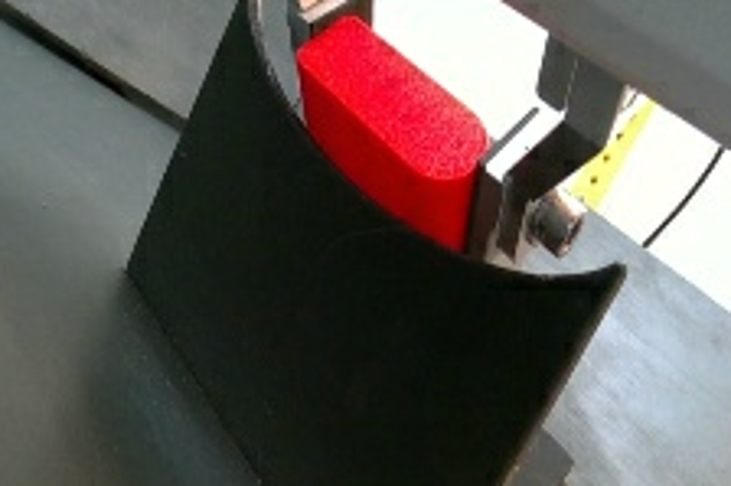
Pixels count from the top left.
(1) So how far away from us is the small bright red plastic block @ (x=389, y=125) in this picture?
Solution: roughly 11 cm
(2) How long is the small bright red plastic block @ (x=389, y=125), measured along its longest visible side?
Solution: roughly 5 cm
